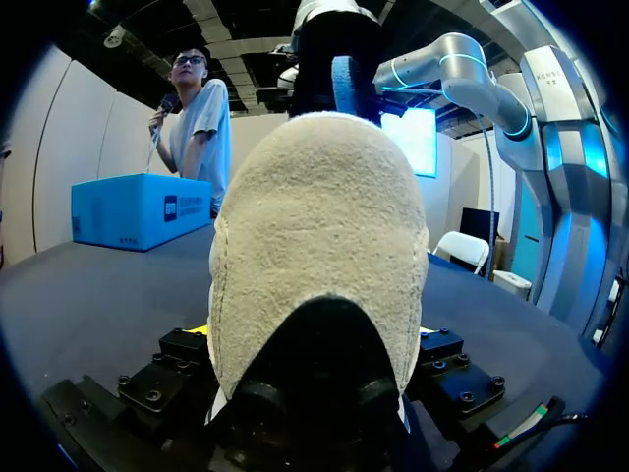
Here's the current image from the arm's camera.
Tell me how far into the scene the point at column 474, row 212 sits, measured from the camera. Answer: 1922 mm
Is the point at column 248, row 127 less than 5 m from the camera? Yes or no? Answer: yes
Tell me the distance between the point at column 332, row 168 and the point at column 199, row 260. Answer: 309 mm
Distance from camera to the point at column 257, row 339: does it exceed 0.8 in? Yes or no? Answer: yes
